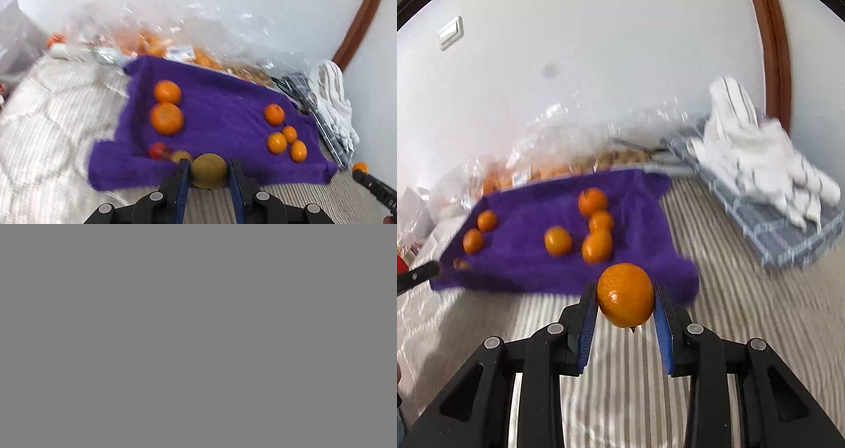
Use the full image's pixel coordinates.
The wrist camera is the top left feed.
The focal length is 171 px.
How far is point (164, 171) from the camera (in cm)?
14.9
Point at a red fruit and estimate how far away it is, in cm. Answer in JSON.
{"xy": [158, 150], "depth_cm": 17.1}
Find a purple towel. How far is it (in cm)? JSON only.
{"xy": [225, 105], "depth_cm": 31.0}
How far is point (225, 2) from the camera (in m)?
0.361
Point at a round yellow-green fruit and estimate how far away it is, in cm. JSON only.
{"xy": [209, 169], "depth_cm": 11.1}
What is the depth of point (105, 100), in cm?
21.7
